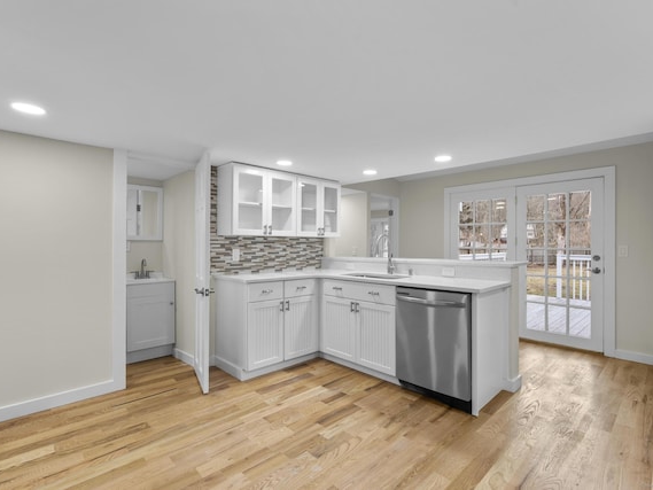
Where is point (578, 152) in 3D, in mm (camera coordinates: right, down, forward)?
(2918, -1072, 4091)

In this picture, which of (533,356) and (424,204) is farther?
(424,204)

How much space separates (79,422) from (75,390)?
1.38 feet

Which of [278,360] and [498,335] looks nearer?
[498,335]

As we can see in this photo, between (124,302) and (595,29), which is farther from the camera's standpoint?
(124,302)

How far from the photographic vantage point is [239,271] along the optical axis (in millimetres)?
3943

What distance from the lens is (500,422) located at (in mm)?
2470

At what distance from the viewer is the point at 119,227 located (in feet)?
10.1

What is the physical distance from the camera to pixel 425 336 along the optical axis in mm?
2827

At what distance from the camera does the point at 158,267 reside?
172 inches

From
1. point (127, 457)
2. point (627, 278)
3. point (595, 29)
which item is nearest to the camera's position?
point (595, 29)

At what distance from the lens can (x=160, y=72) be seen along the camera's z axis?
67.8 inches

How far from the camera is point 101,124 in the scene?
2449 millimetres

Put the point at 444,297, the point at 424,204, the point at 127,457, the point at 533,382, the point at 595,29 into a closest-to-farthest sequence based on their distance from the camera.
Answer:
the point at 595,29
the point at 127,457
the point at 444,297
the point at 533,382
the point at 424,204

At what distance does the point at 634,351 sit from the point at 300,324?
11.6 ft

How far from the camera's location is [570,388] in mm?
3026

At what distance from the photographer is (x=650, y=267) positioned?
3.64m

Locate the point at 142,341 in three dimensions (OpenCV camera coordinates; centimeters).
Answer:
(-195, 103, 387)

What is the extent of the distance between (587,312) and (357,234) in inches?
123

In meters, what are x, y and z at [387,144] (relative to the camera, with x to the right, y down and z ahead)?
(0.50, -0.83, 2.94)

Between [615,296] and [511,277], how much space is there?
1.82m

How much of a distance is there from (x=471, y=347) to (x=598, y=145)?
2.90 metres

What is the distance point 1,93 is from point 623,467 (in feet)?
13.0
